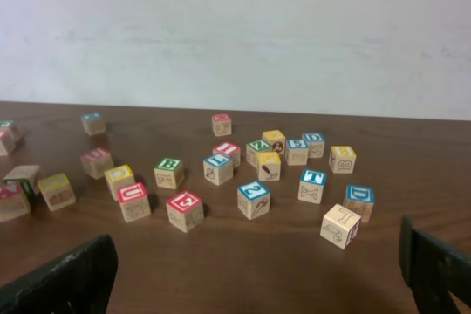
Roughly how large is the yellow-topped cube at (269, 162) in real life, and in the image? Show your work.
Physical span ≈ 4.0 cm
Endpoints: (269, 152), (269, 180)
Apparent span = 180 - 152 = 28 px
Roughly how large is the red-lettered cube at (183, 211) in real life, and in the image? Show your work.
Physical span ≈ 4.3 cm
Endpoints: (170, 220), (201, 200)
Apparent span = sqrt((201 - 170)^2 + (220 - 200)^2) = 37 px
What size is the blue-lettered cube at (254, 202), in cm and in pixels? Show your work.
Physical span ≈ 4.0 cm
Endpoints: (247, 184), (260, 215)
Apparent span = sqrt((260 - 247)^2 + (215 - 184)^2) = 34 px
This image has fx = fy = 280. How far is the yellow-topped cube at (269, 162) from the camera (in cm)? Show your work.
Distance from the camera = focal length * physical span / apparent span = 280 * 4.0 / 28 = 40.0 cm
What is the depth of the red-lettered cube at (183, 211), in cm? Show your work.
Distance from the camera = focal length * physical span / apparent span = 280 * 4.3 / 37 = 32.5 cm
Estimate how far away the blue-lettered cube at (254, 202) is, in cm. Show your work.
Distance from the camera = focal length * physical span / apparent span = 280 * 4.0 / 34 = 32.9 cm
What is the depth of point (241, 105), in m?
0.62
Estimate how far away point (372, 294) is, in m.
0.26
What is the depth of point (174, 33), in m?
0.55
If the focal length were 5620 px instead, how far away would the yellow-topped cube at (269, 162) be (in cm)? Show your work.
Distance from the camera = focal length * physical span / apparent span = 5620 * 4.0 / 28 = 802.9 cm
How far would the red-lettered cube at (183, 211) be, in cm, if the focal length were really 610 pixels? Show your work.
Distance from the camera = focal length * physical span / apparent span = 610 * 4.3 / 37 = 70.9 cm
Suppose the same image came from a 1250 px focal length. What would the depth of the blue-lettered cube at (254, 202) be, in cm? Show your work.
Distance from the camera = focal length * physical span / apparent span = 1250 * 4.0 / 34 = 147.1 cm
